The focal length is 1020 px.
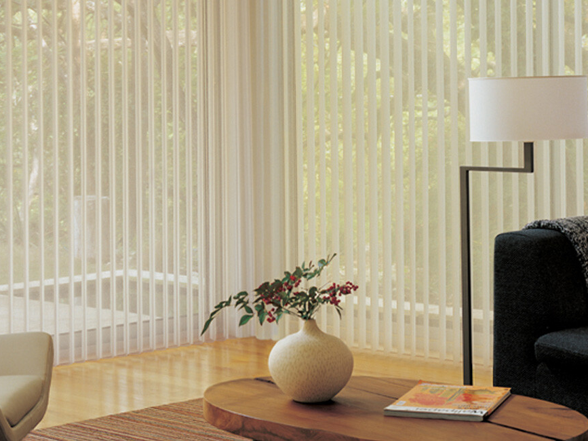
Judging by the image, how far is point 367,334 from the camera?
5.08 metres

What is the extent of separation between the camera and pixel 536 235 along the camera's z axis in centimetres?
336

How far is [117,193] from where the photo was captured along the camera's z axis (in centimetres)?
488

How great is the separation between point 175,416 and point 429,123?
1.88 m

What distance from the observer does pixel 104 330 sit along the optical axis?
16.0 ft

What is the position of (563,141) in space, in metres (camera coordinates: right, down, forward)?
(1.16, -0.34, 4.45)

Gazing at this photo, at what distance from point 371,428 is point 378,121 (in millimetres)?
2810

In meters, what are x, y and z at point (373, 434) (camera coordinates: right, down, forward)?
(0.18, 0.48, 2.27)

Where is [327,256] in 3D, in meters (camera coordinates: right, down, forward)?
(0.17, 0.19, 5.21)

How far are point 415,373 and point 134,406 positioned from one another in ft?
4.43

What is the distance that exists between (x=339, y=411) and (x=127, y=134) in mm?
2701

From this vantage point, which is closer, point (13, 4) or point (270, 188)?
point (13, 4)

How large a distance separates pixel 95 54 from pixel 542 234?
2.33 metres

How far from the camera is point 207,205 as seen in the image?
17.4ft

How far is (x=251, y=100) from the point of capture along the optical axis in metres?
5.43

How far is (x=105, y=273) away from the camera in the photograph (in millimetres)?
4854

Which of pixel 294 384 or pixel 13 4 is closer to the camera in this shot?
pixel 294 384

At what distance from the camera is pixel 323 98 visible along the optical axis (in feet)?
16.9

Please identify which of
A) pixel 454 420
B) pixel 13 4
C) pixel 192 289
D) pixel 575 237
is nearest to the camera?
pixel 454 420

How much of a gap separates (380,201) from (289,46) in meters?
0.96

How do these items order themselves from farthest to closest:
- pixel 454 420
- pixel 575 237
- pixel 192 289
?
pixel 192 289 → pixel 575 237 → pixel 454 420

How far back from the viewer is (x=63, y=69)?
4.59 m
